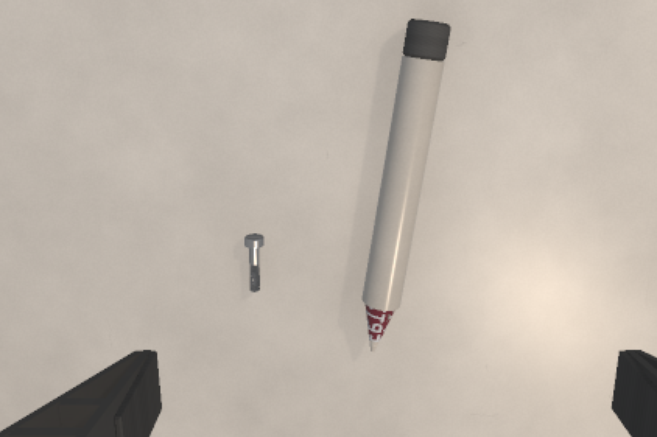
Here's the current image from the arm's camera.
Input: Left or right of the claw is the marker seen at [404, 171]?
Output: right
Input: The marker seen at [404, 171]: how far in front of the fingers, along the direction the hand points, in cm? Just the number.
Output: 8.8
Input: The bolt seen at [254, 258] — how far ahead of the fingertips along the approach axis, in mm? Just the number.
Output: 96
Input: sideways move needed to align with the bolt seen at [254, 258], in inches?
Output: left 1.7
